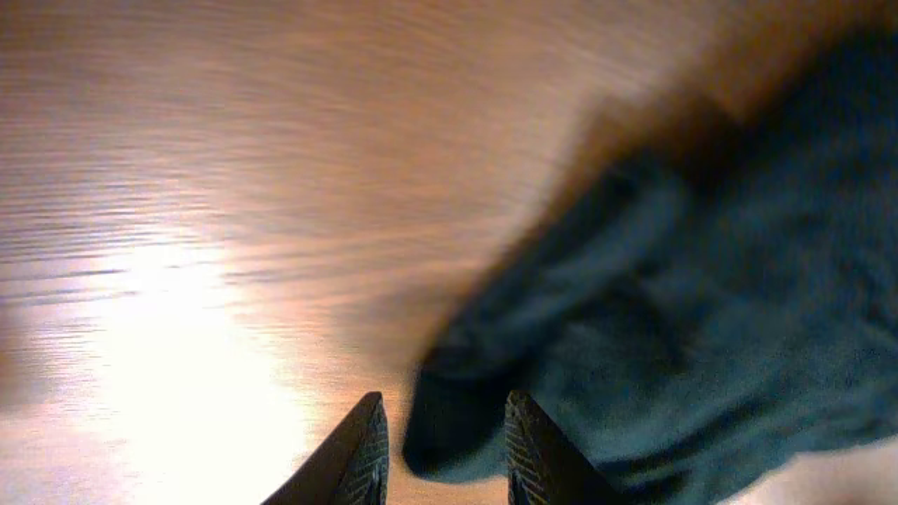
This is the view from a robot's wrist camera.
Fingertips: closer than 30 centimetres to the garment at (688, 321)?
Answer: yes
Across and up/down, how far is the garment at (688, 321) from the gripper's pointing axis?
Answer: 9.1 centimetres to the right, then 2.7 centimetres down
